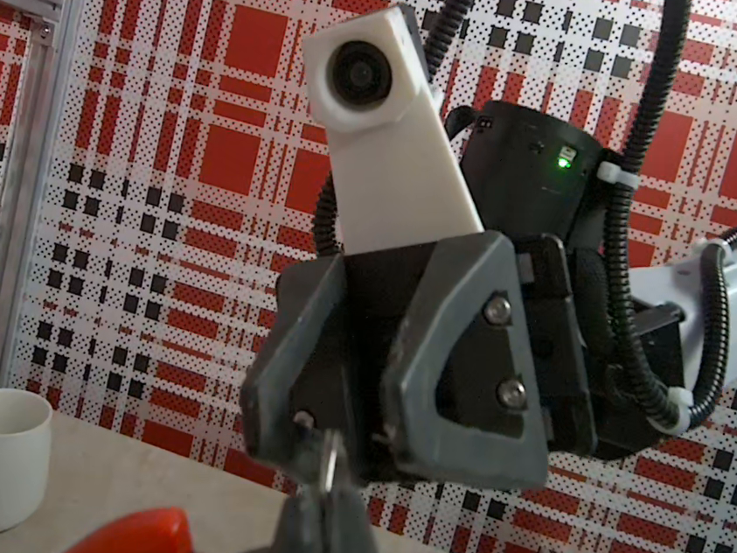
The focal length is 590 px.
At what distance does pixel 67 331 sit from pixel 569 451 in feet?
2.425

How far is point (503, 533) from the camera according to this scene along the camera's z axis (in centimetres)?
78.1

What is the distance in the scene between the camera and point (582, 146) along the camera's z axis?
0.830 ft

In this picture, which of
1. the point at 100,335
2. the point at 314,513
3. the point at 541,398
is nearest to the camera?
the point at 314,513

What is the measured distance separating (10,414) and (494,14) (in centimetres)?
64.2

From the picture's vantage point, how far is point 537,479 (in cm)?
17.1

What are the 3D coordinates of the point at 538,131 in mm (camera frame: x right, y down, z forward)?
(72, -59, 252)

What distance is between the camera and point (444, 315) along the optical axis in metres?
0.142

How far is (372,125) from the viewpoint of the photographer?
0.187 metres

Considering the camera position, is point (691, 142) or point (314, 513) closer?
point (314, 513)

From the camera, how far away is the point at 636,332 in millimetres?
275

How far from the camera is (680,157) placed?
682 mm

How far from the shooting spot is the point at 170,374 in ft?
2.533

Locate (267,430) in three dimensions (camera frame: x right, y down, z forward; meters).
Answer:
(-0.022, 0.029, 0.127)

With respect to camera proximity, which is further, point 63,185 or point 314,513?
point 63,185

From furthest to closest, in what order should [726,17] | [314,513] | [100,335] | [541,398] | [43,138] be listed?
[100,335]
[43,138]
[726,17]
[541,398]
[314,513]

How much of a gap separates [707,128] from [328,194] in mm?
611

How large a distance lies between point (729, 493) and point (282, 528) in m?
0.815

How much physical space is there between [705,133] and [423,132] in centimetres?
60.7

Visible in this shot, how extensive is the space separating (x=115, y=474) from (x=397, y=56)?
1.994 feet

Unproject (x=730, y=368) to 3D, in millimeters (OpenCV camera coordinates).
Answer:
(180, 40, 322)

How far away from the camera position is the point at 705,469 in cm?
75.3
